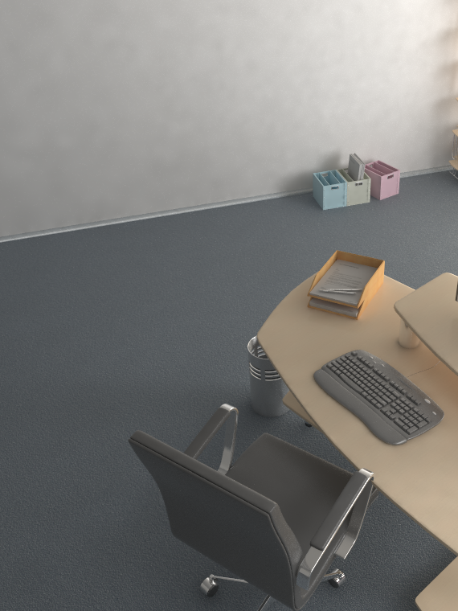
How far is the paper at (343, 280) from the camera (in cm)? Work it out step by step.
Endpoints: (310, 293), (376, 268)
Actual size ≈ 30.4 cm
Apparent size = √((376 - 310)² + (293 - 268)²) = 71 px
Focal length ≈ 710 px
Depth = focal length × actual size / apparent size = 710 × 30.4 / 71 = 304.0 cm
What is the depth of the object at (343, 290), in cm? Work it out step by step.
Endpoints: (321, 290), (361, 290)
Actual size ≈ 16.7 cm
Apparent size = 361 - 321 = 40 px
Depth = focal length × actual size / apparent size = 710 × 16.7 / 40 = 296.4 cm
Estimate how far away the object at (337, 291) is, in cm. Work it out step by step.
Endpoints: (318, 290), (360, 290)
Actual size ≈ 17.4 cm
Apparent size = 360 - 318 = 42 px
Depth = focal length × actual size / apparent size = 710 × 17.4 / 42 = 294.1 cm
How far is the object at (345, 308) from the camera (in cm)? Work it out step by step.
Endpoints: (307, 305), (382, 283)
Actual size ≈ 33.6 cm
Apparent size = √((382 - 307)² + (305 - 283)²) = 78 px
Depth = focal length × actual size / apparent size = 710 × 33.6 / 78 = 305.8 cm
